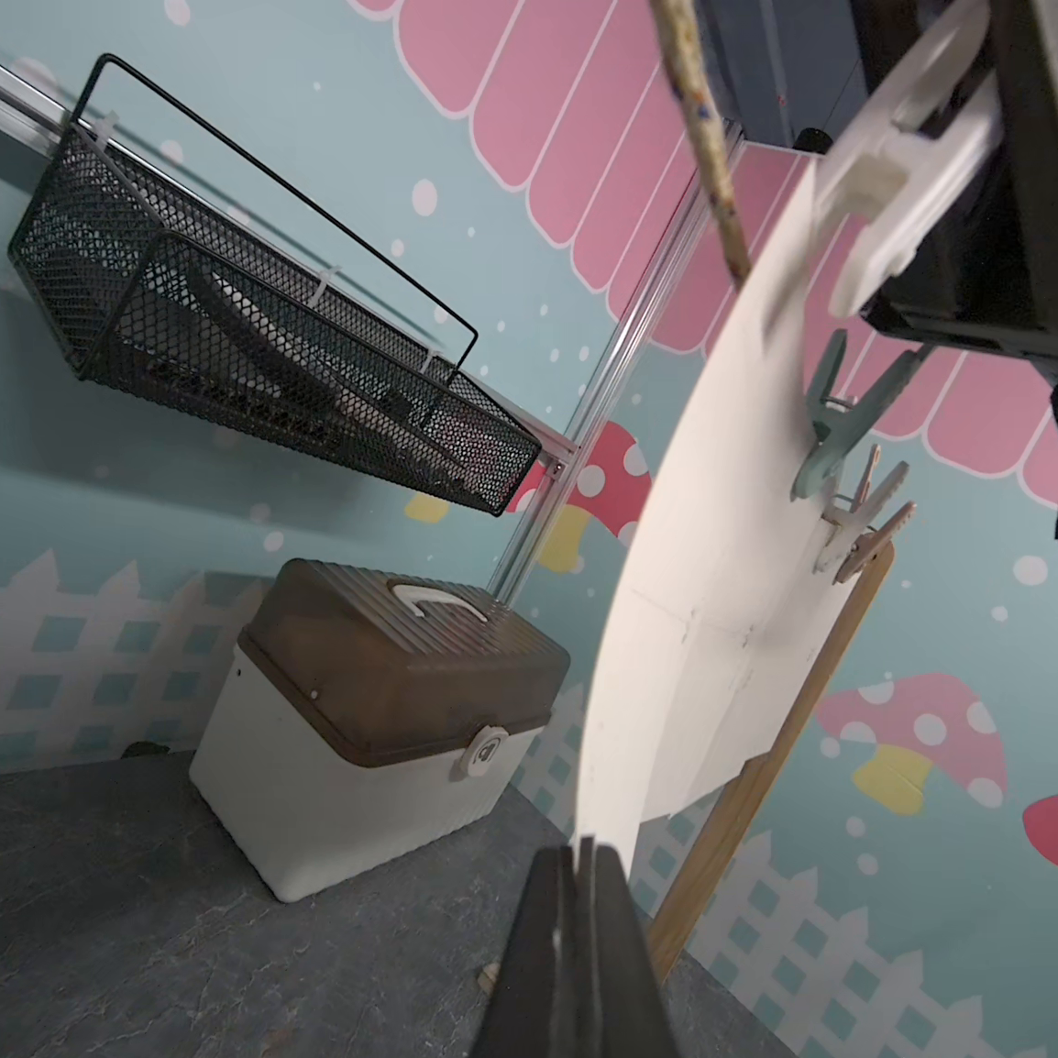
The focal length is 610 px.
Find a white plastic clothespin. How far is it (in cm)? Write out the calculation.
Position in the image: (893, 173)
Edges: (856, 116), (959, 193)
Apparent span = √((959 - 856)² + (193 - 116)²) = 129 px
True span ≈ 2.2 cm
Depth = focal length × true span / apparent span = 610 × 2.2 / 129 = 10.4 cm
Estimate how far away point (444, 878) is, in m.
0.618
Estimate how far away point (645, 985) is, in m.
0.067
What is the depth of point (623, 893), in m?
0.082
